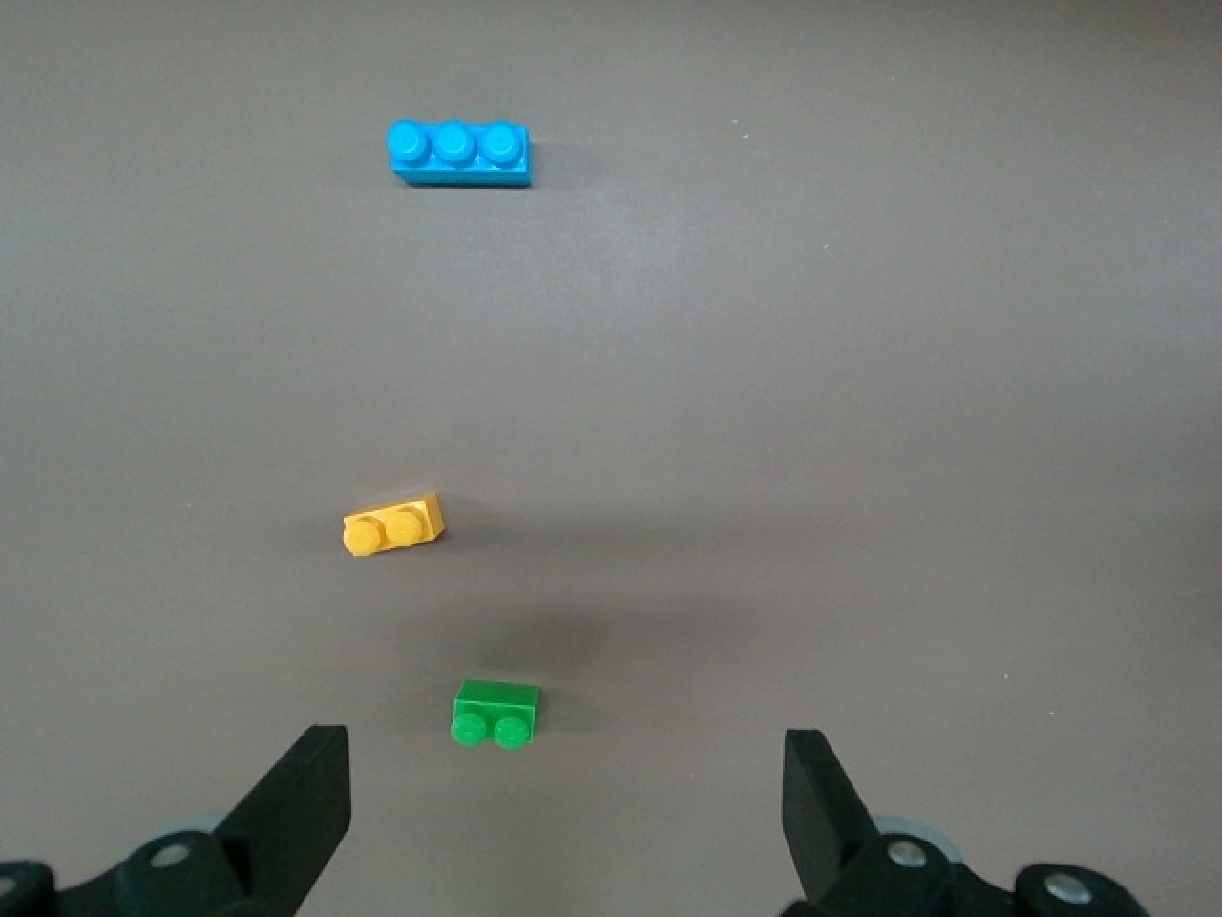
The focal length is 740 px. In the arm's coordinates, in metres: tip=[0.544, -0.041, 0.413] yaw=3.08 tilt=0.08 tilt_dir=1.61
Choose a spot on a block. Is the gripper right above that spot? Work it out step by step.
Block: pixel (455, 153)
Going straight down, the gripper lands at: (599, 456)
Offset right in the picture ≈ -0.093 m
Offset up in the picture ≈ 0.218 m
Picture right, in the arm's axes = (cos(yaw), sin(yaw)) = (cos(3.08), sin(3.08)) = (-0.998, 0.062)
Picture up, in the arm's axes = (-sin(yaw), cos(yaw)) = (-0.062, -0.998)
Move = offset right × picture right + offset up × picture up = -0.093 × (-0.998, 0.062) + 0.218 × (-0.062, -0.998) = (0.079, -0.223) m
Target = tip + move = (0.544, -0.041) + (0.079, -0.223) = (0.623, -0.264) m
Length of the move = √(0.079² + (-0.223)²) = 0.237 m
Lined up (within 0.02 m)? 0.237 ≥ 0.02, so no
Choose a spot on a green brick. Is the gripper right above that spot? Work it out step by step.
Green brick: pixel (499, 711)
Going straight down, the gripper lands at: (599, 456)
Offset right in the picture ≈ -0.081 m
Offset up in the picture ≈ -0.187 m
Picture right, in the arm's axes = (cos(yaw), sin(yaw)) = (cos(3.08), sin(3.08)) = (-0.998, 0.062)
Picture up, in the arm's axes = (-sin(yaw), cos(yaw)) = (-0.062, -0.998)
Move = offset right × picture right + offset up × picture up = -0.081 × (-0.998, 0.062) + (-0.187) × (-0.062, -0.998) = (0.092, 0.182) m
Target = tip + move = (0.544, -0.041) + (0.092, 0.182) = (0.636, 0.141) m
Length of the move = √(0.092² + 0.182²) = 0.204 m
Lined up (within 0.02 m)? 0.204 ≥ 0.02, so no
